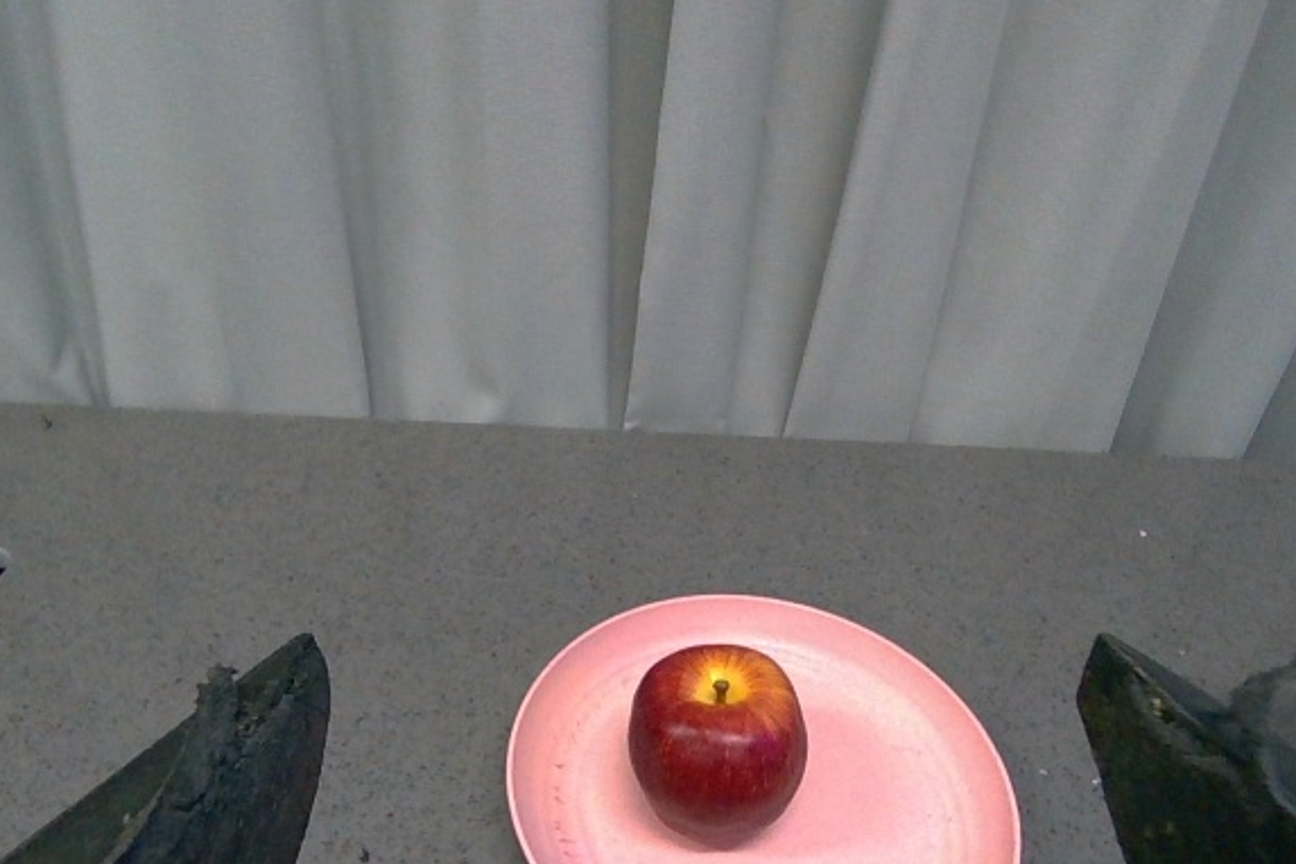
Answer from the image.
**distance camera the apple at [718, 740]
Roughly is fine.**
36 cm

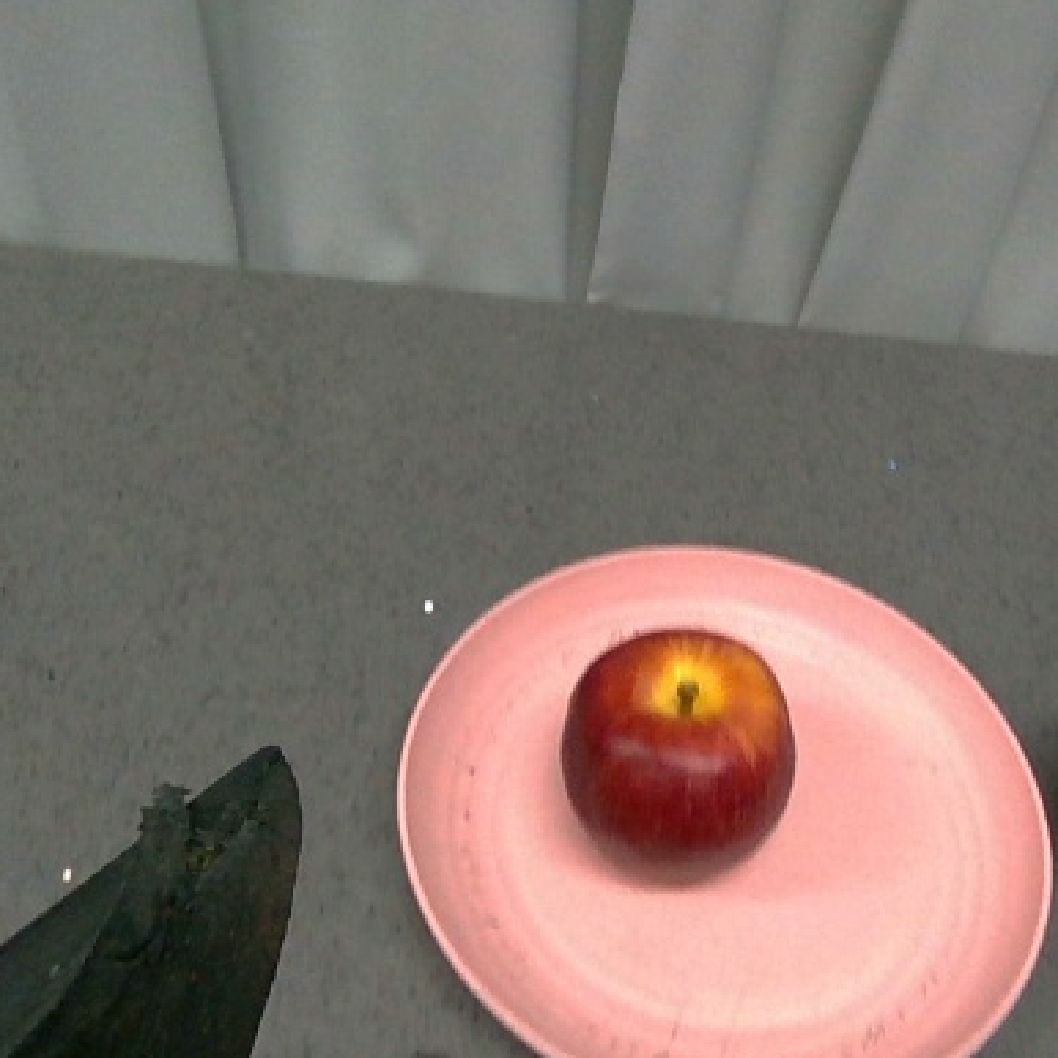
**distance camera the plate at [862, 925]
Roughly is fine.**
38 cm

